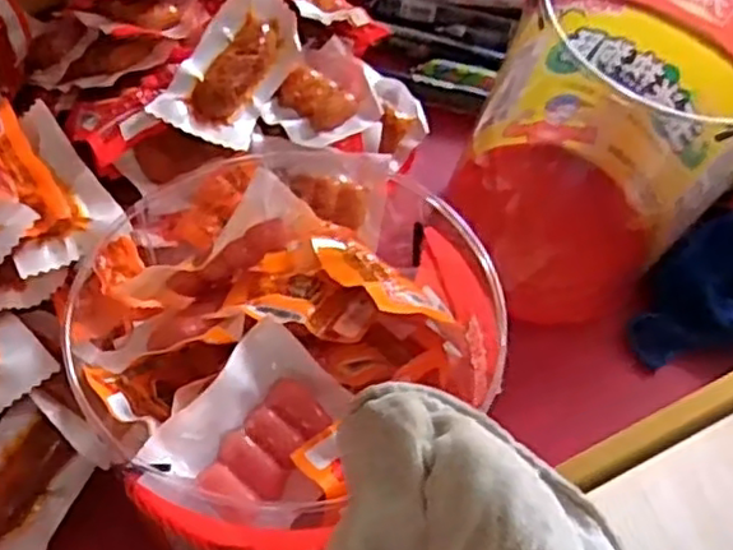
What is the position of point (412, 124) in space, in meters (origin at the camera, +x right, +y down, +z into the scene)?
(0.026, -0.095, 0.538)

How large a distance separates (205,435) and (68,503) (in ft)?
0.426

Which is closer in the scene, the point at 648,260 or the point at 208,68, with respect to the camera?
the point at 208,68

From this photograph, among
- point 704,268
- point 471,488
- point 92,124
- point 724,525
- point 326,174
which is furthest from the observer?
point 724,525

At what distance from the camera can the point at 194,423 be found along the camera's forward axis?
311 mm

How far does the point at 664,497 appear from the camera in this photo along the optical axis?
4.215 feet

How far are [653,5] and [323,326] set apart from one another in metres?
0.276

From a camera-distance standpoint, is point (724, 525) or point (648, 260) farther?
point (724, 525)

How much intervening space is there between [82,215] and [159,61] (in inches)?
4.55

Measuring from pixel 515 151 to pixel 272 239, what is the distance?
206 millimetres

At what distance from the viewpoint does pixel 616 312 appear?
1.715 feet

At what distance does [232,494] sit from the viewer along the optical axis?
302 mm

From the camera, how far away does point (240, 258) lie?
0.365 metres

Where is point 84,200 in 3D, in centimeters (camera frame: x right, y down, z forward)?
(-15.3, -4.0, 41.3)

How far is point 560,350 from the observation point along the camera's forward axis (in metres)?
0.518

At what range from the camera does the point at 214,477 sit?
302 millimetres

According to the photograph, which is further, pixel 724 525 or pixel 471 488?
pixel 724 525

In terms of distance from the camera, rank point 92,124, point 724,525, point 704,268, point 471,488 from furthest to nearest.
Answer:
point 724,525
point 704,268
point 92,124
point 471,488

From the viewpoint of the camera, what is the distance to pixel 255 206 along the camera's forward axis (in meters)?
0.346

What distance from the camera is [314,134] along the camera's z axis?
48.2 cm

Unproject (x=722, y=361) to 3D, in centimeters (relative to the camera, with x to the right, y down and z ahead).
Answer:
(21.6, 5.8, 52.6)

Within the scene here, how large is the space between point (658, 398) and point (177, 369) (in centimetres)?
31.0

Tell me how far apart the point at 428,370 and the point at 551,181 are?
20.7 centimetres
